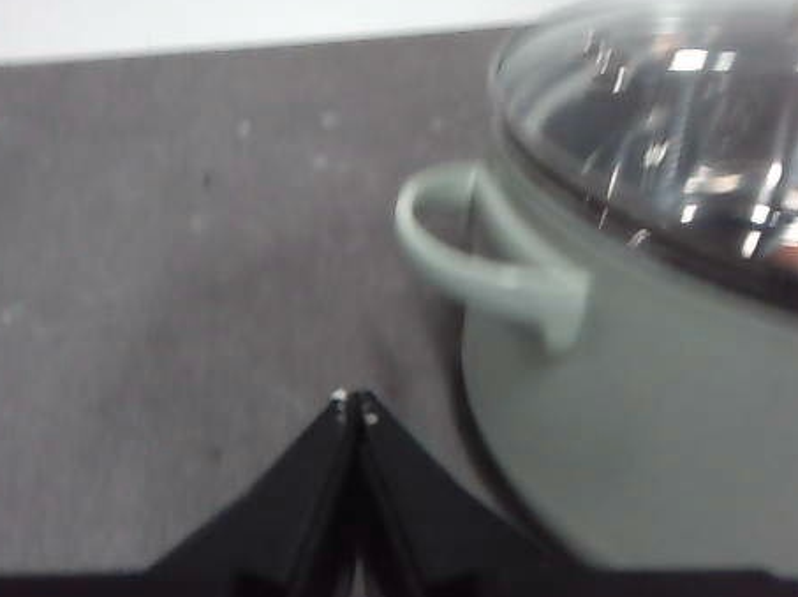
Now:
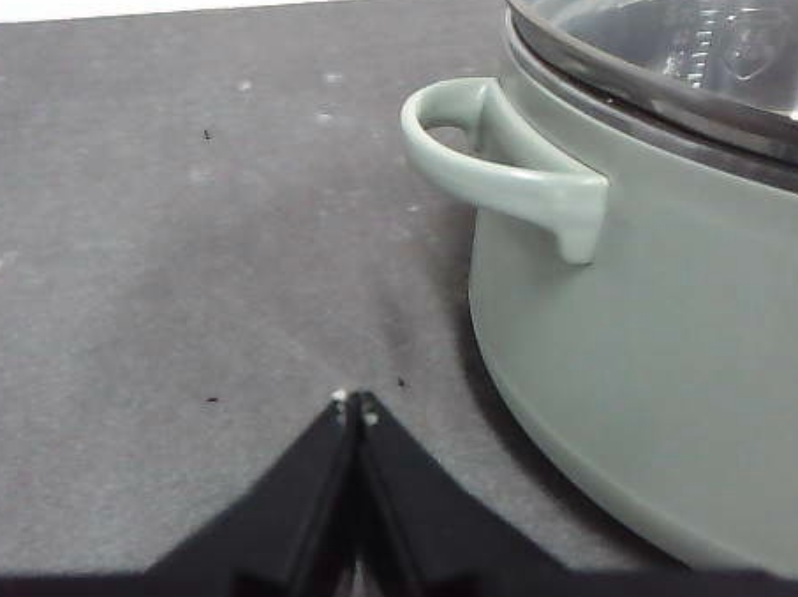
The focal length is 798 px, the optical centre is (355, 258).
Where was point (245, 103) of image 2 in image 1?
[245, 147]
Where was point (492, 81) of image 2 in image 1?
[481, 165]
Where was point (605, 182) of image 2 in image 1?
[585, 279]
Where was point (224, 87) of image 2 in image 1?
[224, 130]
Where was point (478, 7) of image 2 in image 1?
[472, 51]
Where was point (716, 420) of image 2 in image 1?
[689, 495]
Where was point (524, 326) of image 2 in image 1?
[512, 394]
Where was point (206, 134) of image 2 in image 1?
[207, 179]
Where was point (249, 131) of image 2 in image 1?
[248, 176]
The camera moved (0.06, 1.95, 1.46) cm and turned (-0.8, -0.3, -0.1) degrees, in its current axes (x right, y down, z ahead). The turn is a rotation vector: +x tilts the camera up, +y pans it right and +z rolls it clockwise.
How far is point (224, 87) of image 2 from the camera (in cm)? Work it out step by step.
Match in image 1: (224, 130)
Lens distortion: small
Corrected for the turn = (224, 130) rotated by (0.8, 0.3, 0.1) degrees = (228, 118)
Disparity in y = 118 - 87 = 31 px
Pixels from centre = 118 - 258 = -140 px
Depth = (focal length * move down - pixels from centre * move ahead) / disparity = (798 * 1.95 - (-140) * 1.46) / 31 = (1556.1 - (-204.4)) / 31 = 1760.5 / 31 = 56.8 cm
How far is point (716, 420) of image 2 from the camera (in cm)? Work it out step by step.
Match in image 1: (689, 495)
Lens distortion: small
Corrected for the turn = (689, 495) rotated by (0.8, 0.3, 0.1) degrees = (692, 484)
Disparity in y = 484 - 420 = 64 px
Pixels from centre = 484 - 258 = 226 px
Depth = (focal length * move down - pixels from centre * move ahead) / disparity = (798 * 1.95 - 226 * 1.46) / 64 = (1556.1 - 329.96) / 64 = 1226.14 / 64 = 19.2 cm
